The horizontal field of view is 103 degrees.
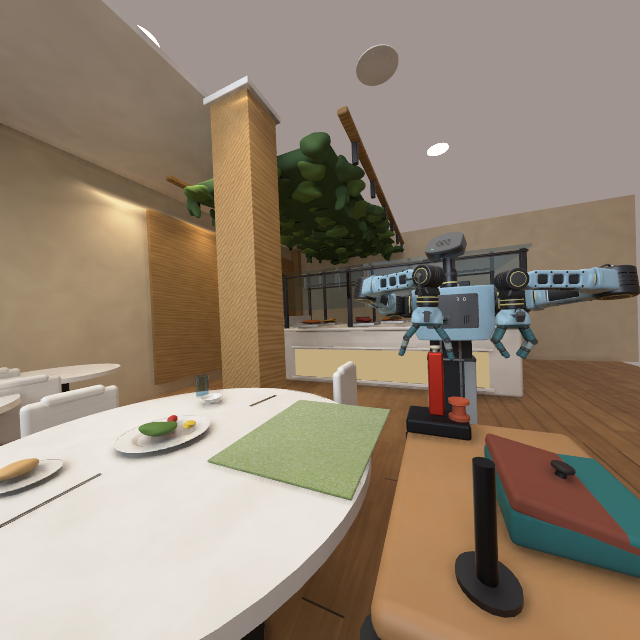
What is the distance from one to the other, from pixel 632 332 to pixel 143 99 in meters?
8.502

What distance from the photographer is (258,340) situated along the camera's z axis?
2235mm

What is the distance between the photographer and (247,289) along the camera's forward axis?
2259mm

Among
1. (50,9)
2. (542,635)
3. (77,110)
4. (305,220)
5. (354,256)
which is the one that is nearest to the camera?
(542,635)

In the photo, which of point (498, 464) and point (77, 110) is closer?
point (498, 464)

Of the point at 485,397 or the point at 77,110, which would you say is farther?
the point at 485,397

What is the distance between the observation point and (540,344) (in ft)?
18.251

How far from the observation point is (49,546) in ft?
1.505

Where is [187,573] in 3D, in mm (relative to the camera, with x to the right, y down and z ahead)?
(-208, 398, 399)

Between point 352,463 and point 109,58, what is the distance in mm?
3260

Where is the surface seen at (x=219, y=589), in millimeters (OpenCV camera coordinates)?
(-148, 396, 374)

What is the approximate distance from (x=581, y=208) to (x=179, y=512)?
7.840 metres

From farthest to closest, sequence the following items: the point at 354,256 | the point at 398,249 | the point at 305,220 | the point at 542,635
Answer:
1. the point at 354,256
2. the point at 398,249
3. the point at 305,220
4. the point at 542,635

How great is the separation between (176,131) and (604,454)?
4915mm

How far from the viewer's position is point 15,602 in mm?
367

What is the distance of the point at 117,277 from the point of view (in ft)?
11.418

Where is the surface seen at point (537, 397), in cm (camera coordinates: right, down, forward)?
(275.6, 98.2, 322.2)

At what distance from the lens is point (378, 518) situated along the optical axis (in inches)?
55.67

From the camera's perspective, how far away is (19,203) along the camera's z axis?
2670 mm

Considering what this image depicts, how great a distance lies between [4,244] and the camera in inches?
101.09

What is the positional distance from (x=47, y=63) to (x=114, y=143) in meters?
0.940

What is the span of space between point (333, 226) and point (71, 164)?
3527 mm

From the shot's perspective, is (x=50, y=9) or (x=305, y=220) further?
(x=305, y=220)
